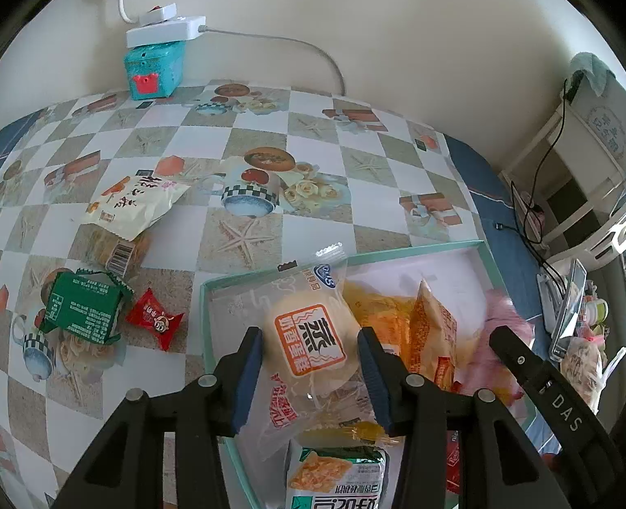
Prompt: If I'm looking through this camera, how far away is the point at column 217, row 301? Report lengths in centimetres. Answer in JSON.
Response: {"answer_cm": 14.7}

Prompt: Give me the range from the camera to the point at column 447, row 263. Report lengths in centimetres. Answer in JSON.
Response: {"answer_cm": 24.3}

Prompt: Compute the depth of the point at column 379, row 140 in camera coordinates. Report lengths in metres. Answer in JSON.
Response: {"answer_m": 0.325}

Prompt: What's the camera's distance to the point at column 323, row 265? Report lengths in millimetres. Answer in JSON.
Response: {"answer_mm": 137}

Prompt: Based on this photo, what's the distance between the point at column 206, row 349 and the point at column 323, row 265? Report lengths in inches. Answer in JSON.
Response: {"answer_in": 3.3}

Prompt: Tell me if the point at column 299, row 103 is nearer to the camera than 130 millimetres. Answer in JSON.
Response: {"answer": false}

